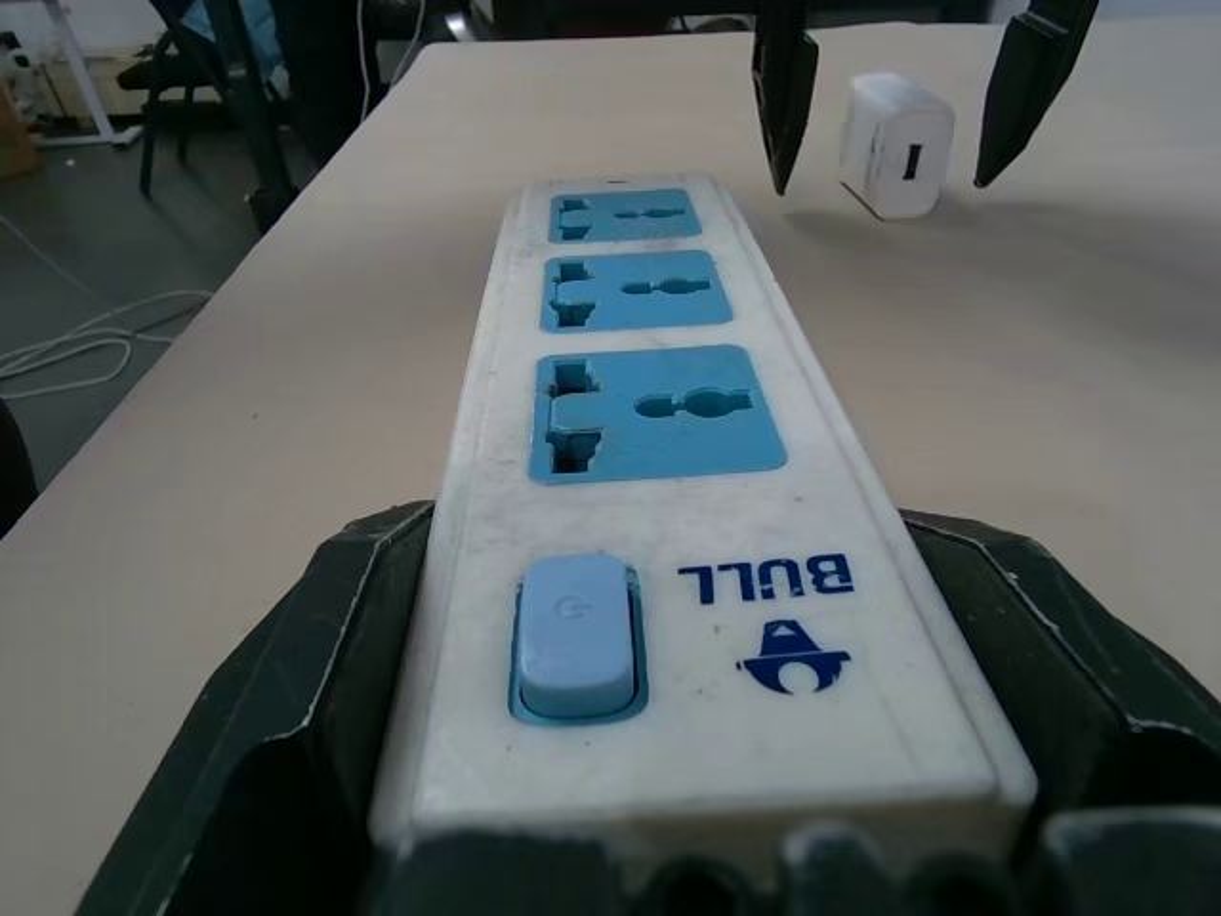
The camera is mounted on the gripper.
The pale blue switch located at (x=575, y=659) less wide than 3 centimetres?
yes

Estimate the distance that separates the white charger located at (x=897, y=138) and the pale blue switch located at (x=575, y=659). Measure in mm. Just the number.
236

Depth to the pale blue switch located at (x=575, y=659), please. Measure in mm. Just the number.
65

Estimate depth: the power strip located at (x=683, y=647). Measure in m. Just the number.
0.068

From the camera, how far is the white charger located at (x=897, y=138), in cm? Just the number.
24.3

